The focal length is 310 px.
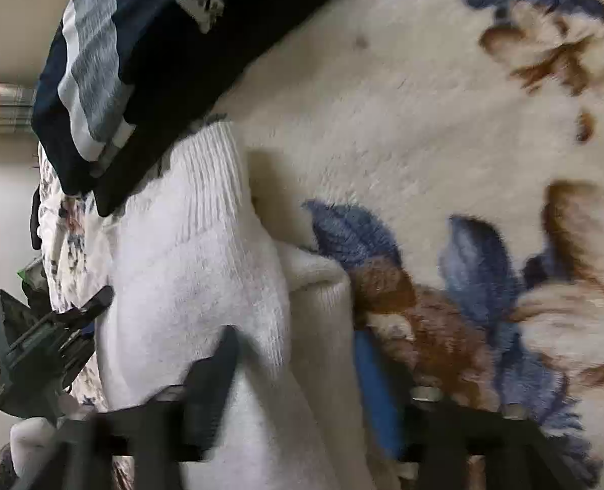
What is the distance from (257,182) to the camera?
0.645ft

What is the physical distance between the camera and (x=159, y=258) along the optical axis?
0.157m

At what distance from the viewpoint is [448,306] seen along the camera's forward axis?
0.456ft

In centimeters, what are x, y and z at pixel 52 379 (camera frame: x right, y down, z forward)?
(-22.5, 12.0, 19.0)

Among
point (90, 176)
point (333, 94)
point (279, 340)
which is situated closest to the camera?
point (279, 340)

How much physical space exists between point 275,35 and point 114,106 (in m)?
0.139

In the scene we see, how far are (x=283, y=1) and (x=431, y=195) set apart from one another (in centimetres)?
15.5

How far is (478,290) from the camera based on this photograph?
130mm

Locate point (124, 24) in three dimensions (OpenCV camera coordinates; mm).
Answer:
(-135, -172, 163)

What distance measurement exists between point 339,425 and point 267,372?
56 millimetres

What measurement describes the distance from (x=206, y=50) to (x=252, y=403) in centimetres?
21.8

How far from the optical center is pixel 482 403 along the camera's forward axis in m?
0.128

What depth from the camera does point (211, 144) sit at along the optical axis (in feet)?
0.495

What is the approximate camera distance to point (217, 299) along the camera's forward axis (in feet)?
0.441

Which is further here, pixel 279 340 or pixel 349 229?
pixel 349 229

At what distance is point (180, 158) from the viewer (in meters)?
0.160

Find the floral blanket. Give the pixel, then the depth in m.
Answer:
[426,103], 0.136 m

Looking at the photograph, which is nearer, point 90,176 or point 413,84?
point 413,84

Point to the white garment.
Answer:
(198, 294)
